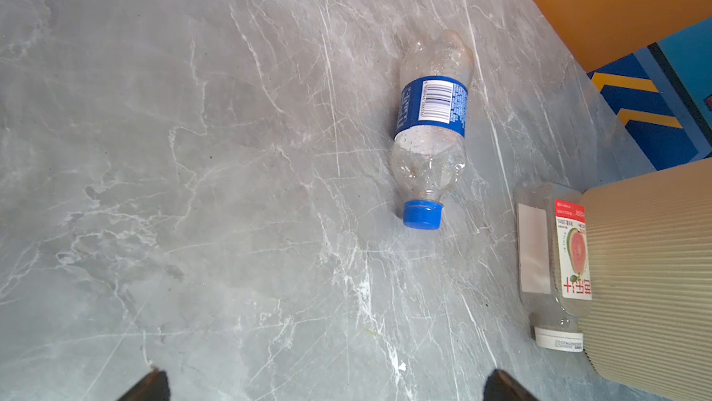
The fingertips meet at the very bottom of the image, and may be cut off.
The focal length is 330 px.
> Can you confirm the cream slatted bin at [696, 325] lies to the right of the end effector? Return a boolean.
True
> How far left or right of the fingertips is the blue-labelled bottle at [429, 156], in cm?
8.3 cm right.
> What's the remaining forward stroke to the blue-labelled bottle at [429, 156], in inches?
7.4 in along the approach axis.
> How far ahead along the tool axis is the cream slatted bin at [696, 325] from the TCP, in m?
Looks like 0.149 m.
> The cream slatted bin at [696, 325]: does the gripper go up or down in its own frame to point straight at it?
It's down in the gripper's frame.
